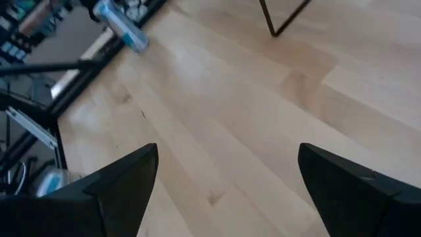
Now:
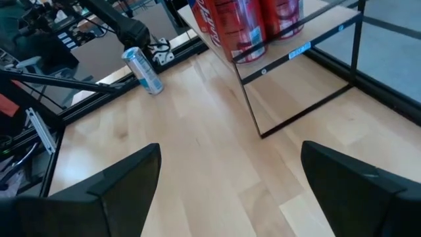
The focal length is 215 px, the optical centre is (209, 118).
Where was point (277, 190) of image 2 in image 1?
[313, 71]
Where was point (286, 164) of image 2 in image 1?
[312, 47]
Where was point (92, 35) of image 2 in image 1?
[41, 38]
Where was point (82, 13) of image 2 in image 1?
[19, 16]
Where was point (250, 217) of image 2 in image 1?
[297, 103]
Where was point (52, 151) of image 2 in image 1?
[54, 144]
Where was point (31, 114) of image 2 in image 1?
[14, 114]
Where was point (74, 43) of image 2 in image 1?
[24, 53]
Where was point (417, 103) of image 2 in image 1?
out of view
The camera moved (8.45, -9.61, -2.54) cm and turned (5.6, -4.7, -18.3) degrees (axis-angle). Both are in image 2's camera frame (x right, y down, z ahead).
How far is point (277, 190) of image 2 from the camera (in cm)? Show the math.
Match in image 1: (313, 71)
Lens distortion: small
With the camera's turn undone = (313, 71) rotated by (-5.6, 4.7, 18.3) degrees = (341, 130)
Disparity in x = 341 - 277 = 64 px
Pixels from centre = 341 - 209 = 132 px
Depth = (focal length * move right - pixels from centre * move ahead) / disparity = (215 * 8.45 - 132 * (-2.54)) / 64 = (1816.75 - (-335.28)) / 64 = 2152.03 / 64 = 33.6 cm
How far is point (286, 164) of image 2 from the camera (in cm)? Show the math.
Match in image 1: (312, 47)
Lens distortion: small
With the camera's turn undone = (312, 47) rotated by (-5.6, 4.7, 18.3) degrees = (347, 106)
Disparity in x = 347 - 286 = 61 px
Pixels from centre = 347 - 209 = 138 px
Depth = (focal length * move right - pixels from centre * move ahead) / disparity = (215 * 8.45 - 138 * (-2.54)) / 61 = (1816.75 - (-350.52)) / 61 = 2167.27 / 61 = 35.5 cm
